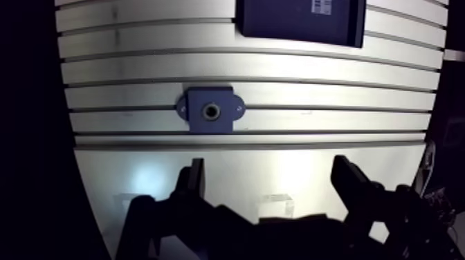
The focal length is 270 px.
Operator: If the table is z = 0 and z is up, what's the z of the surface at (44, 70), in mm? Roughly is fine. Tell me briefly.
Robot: It's 36 mm up.
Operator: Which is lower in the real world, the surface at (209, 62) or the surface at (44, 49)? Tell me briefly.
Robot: The surface at (209, 62) is lower.
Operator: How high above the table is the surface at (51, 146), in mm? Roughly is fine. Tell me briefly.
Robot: It's 58 mm up.
